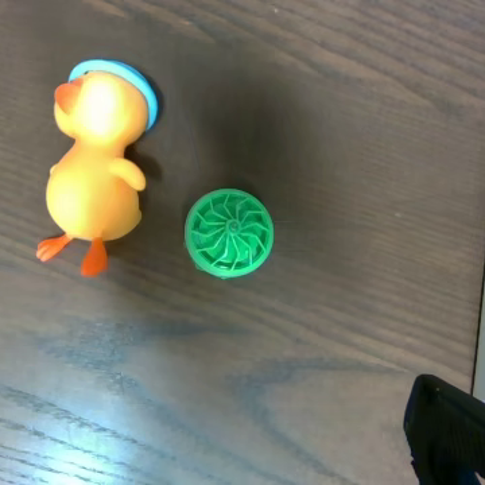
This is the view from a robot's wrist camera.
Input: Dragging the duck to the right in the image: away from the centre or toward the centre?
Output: toward the centre
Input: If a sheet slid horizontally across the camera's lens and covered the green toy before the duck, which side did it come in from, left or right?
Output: right
